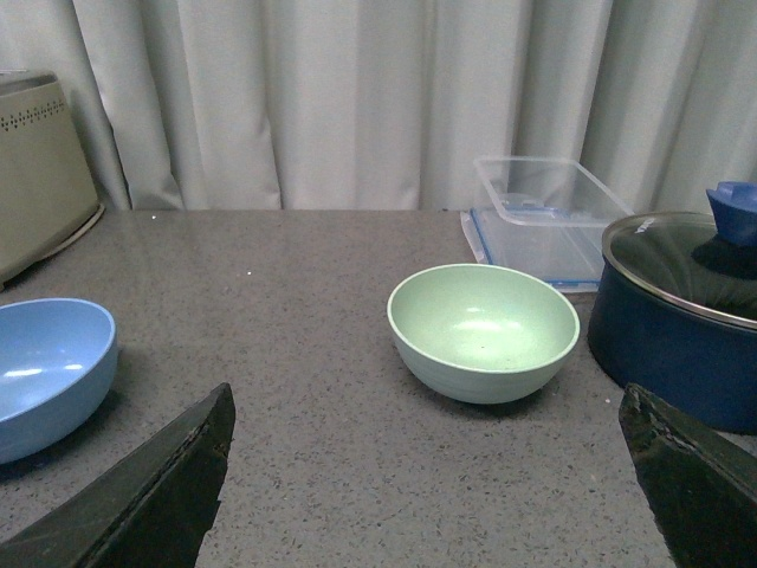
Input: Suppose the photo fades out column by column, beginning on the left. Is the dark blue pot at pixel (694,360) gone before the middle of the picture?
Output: no
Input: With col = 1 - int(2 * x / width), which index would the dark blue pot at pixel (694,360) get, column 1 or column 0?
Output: column 0
